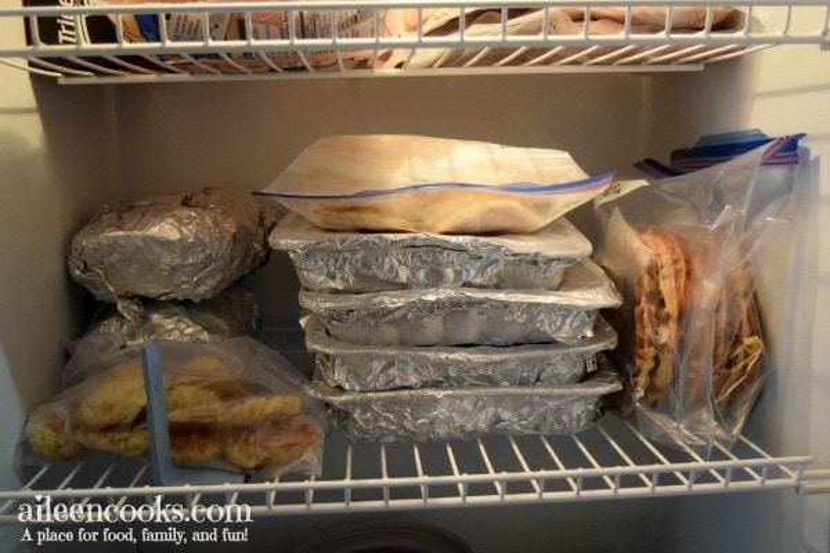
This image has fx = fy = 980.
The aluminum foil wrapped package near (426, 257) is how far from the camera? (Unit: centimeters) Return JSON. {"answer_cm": 70.5}
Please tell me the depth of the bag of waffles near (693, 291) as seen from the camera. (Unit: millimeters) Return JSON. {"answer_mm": 717}
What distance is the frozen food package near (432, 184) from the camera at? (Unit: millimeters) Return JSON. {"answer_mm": 711}
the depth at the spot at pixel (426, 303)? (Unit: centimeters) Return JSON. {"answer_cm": 70.3}
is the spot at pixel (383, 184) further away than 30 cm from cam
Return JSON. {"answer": true}
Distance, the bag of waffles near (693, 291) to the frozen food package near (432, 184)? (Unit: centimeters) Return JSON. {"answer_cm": 20.8}
